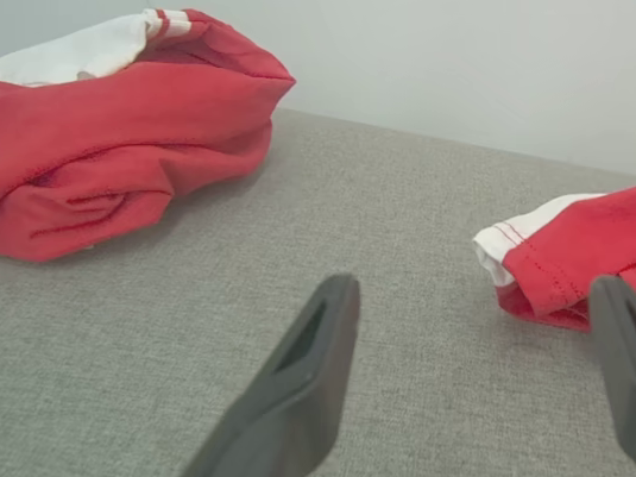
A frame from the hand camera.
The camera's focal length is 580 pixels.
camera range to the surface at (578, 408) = 21.4 centimetres
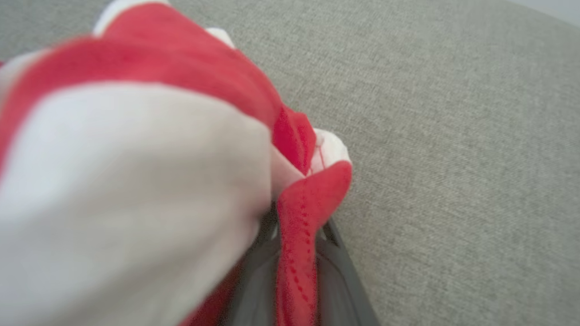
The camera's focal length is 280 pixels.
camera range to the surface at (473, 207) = 9.8 centimetres
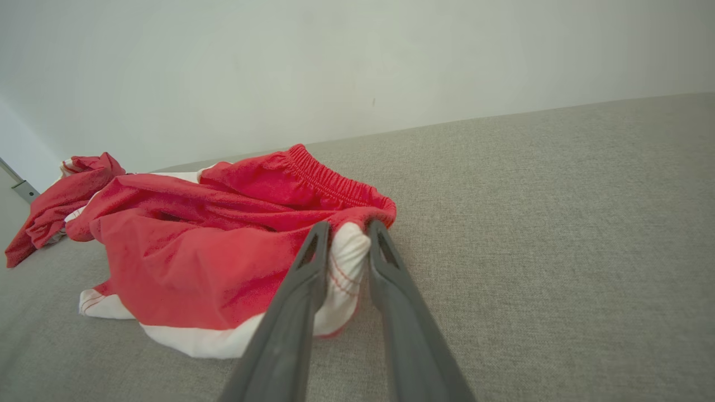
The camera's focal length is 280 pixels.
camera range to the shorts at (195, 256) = 17.0 centimetres
